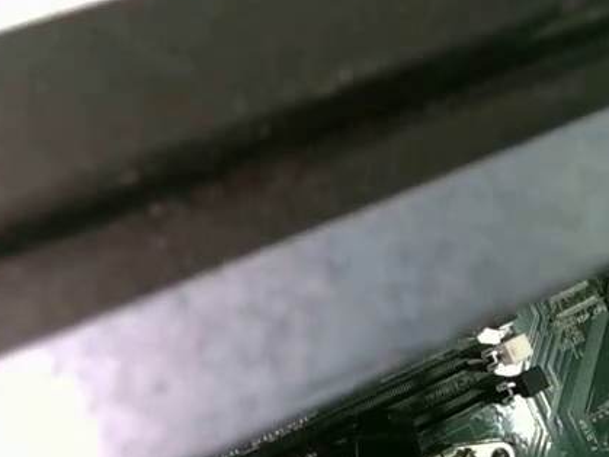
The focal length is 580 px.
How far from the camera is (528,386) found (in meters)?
0.15

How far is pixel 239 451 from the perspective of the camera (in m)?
0.16

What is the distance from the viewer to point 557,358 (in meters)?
0.17

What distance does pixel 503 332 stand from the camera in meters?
0.16

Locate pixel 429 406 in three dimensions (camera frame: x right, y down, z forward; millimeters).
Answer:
(36, 52, 166)

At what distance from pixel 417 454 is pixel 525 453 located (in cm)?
6.8

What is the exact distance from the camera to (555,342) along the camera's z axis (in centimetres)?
17.4

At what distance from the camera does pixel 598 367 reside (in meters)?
0.17

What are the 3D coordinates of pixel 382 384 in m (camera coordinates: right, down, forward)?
(0.023, 0.045, 0.167)

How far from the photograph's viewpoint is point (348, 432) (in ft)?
0.54

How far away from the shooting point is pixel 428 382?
0.17m

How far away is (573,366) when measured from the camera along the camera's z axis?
0.17m

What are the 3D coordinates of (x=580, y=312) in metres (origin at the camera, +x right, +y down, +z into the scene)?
(0.088, 0.027, 0.177)
